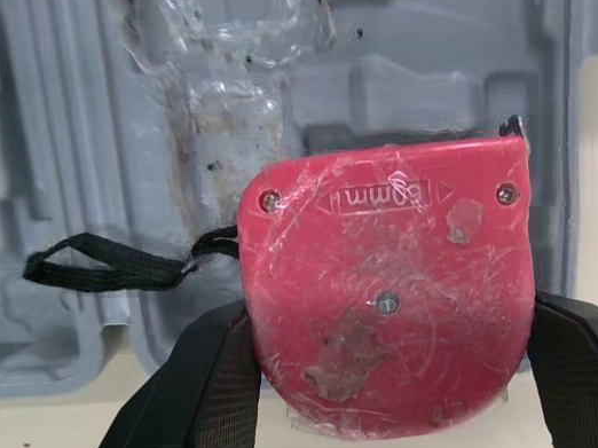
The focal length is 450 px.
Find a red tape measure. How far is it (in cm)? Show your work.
Location: (385, 319)
Edge pixels: (378, 148), (406, 435)
Size in the image = sqrt((406 - 378)**2 + (435 - 148)**2) = 288 px
Real size ~ 5.6 cm
Depth = focal length * real size / size in the image = 450 * 5.6 / 288 = 8.8 cm
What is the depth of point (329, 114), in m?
0.114
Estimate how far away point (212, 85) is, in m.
0.113
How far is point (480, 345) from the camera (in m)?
0.086
